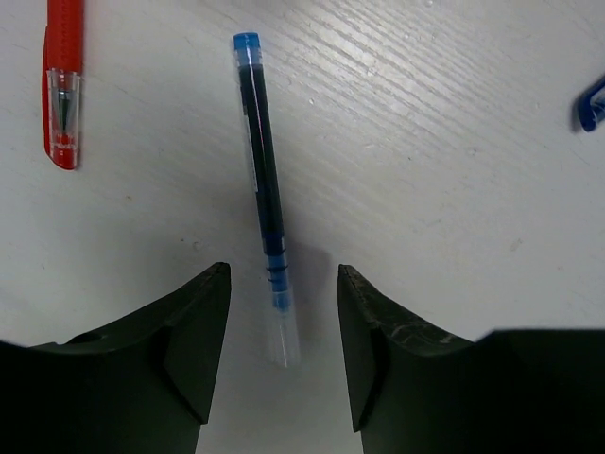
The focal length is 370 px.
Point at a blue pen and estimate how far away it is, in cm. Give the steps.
Position in the image: (593, 113)
Opposite edges: (590, 88), (590, 130)
Span in the image = 130 − 88 = 42 px
Physical span ≈ 1.7 cm
Distance from the camera = focal length × physical span / span in the image = 370 × 1.7 / 42 = 15.0 cm
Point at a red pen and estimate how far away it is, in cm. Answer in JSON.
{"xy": [63, 38], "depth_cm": 13.1}
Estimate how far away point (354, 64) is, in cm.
14.2
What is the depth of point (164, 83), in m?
0.142
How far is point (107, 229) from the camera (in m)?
0.160
